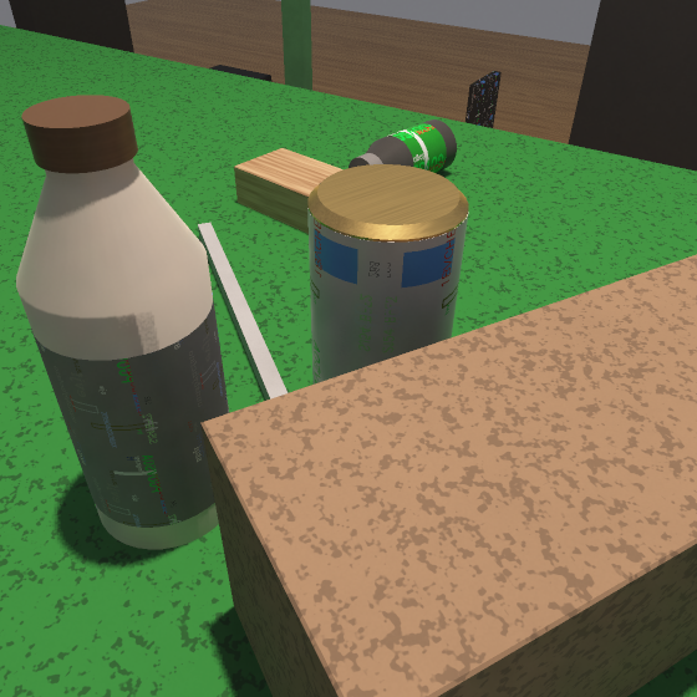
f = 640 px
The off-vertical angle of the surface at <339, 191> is 90 degrees.
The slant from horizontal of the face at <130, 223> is 62 degrees.
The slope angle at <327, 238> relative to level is 90 degrees.
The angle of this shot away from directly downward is 52 degrees.
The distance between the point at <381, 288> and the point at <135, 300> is 96 millimeters.
